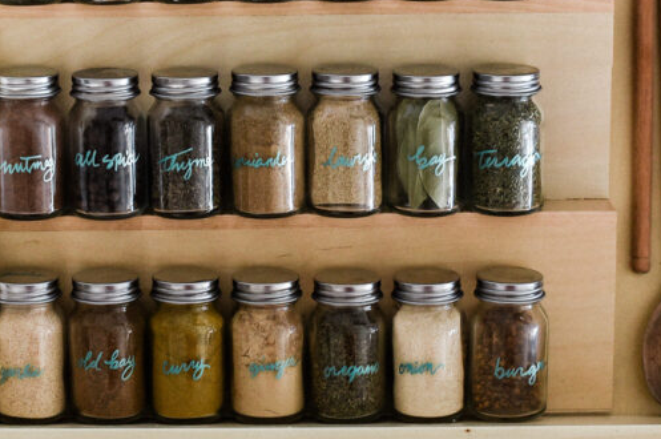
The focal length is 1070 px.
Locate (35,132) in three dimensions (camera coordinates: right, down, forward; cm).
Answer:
(-29, -8, 103)

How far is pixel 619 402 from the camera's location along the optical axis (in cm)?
115

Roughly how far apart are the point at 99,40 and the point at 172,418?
39 cm

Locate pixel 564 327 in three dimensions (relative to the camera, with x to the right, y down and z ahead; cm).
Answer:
(24, 11, 112)

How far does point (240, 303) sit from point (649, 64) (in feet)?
1.60

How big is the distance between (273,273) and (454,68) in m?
0.27

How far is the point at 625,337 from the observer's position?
1147mm

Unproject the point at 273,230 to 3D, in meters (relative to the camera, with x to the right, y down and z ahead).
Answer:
(-0.06, 0.01, 1.10)

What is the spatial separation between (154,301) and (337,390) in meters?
0.21

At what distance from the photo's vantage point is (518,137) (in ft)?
3.38

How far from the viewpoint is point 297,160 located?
1.05 meters

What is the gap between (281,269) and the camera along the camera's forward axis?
1.08m

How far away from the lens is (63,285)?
3.62 feet

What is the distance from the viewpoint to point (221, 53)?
1.08 metres

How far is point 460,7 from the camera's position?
104 cm

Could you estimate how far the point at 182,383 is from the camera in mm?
1038

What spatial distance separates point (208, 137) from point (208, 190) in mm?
52

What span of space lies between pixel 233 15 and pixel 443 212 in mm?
286
